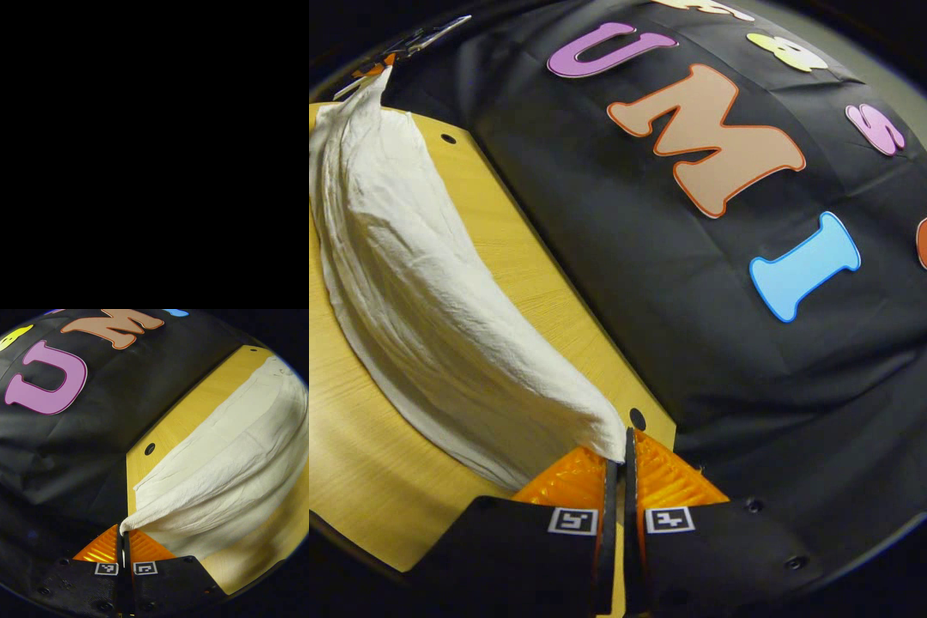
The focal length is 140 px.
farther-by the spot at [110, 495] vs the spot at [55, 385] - 37.0 centimetres
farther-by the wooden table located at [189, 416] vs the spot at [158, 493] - 9.1 centimetres
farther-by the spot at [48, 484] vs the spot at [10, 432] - 17.9 centimetres
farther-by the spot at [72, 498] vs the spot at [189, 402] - 9.1 centimetres
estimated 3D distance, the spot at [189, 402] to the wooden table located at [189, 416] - 9.9 centimetres
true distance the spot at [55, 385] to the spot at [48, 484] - 47.6 centimetres
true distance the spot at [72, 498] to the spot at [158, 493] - 47.5 centimetres
